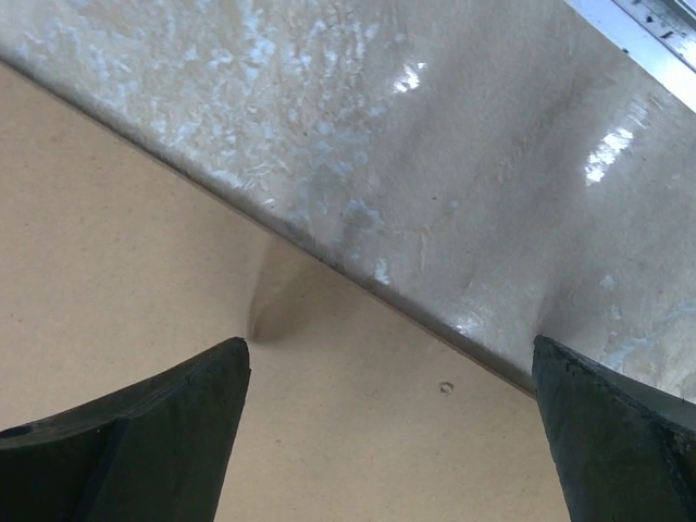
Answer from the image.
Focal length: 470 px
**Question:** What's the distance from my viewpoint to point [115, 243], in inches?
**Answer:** 6.3

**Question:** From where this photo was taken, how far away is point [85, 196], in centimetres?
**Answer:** 15.6

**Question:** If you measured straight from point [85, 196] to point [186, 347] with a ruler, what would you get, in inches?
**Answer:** 2.3

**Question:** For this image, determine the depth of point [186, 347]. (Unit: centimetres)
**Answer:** 17.3

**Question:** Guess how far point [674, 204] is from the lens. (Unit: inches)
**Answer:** 4.7

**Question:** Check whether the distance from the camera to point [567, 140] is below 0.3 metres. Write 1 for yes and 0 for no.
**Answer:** 1

